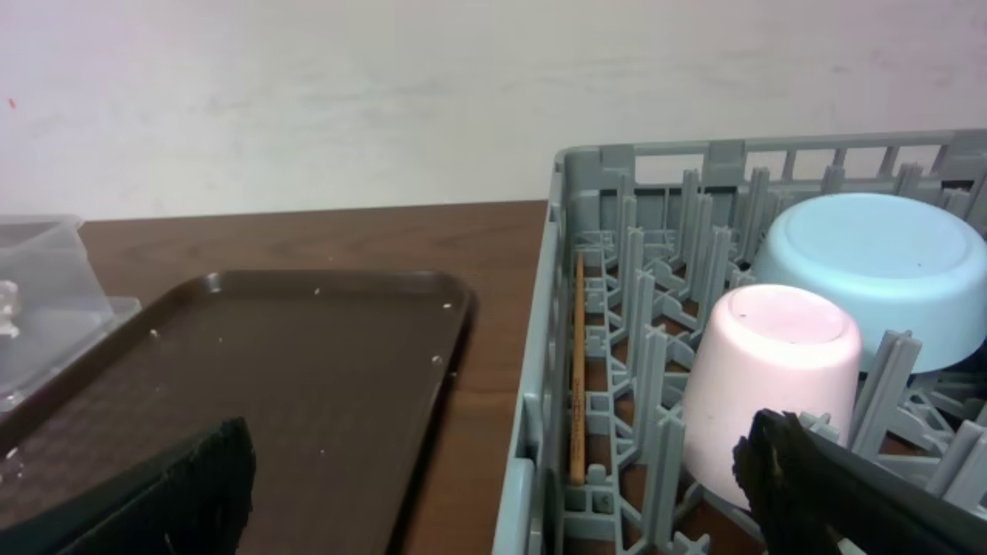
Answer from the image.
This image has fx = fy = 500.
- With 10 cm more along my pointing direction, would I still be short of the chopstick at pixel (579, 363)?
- yep
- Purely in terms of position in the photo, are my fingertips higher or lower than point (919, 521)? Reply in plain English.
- The fingertips are higher in the photo.
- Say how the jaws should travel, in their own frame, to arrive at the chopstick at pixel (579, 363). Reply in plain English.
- Move 5.8 cm to the right, 11.9 cm down and 20.5 cm forward.
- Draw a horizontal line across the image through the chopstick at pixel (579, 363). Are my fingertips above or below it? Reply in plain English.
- The fingertips appear below the chopstick at pixel (579, 363) in the image.
